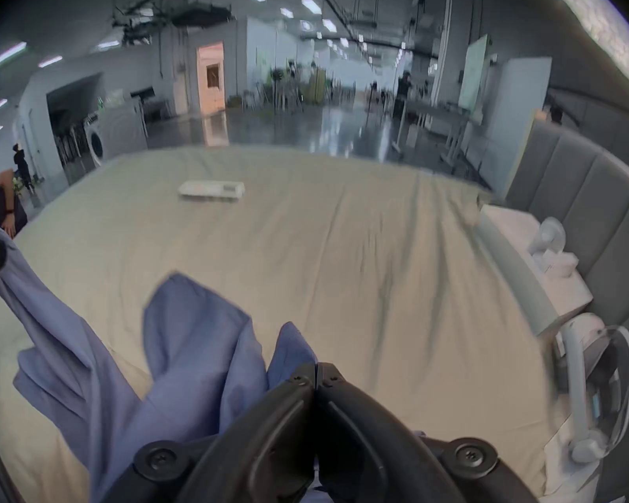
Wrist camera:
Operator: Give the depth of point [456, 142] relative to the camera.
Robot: 269.3 centimetres
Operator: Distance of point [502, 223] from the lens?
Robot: 35.8 centimetres
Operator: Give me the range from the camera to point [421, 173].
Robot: 67.9 centimetres
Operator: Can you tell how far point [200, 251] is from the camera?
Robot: 32.8 centimetres
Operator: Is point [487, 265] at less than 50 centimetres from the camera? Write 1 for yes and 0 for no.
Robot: 1
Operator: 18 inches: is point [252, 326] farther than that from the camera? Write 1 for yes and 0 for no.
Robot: 0
